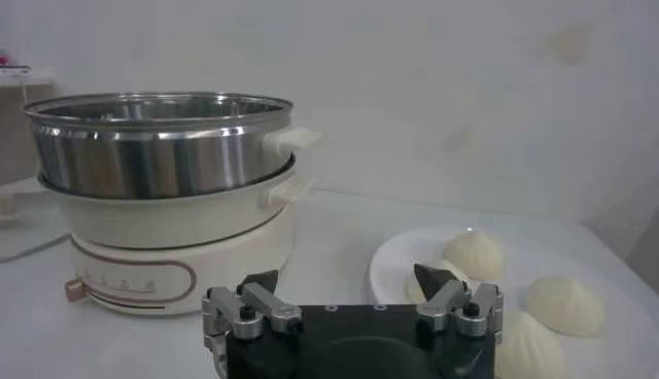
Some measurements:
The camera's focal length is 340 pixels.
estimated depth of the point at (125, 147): 29.7 cm
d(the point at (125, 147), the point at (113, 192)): 4.6 cm
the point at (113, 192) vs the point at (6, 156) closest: The point at (113, 192)
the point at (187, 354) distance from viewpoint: 33.6 cm
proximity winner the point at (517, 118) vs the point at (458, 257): The point at (458, 257)
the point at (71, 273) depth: 44.7 cm
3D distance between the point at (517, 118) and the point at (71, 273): 75.5 cm
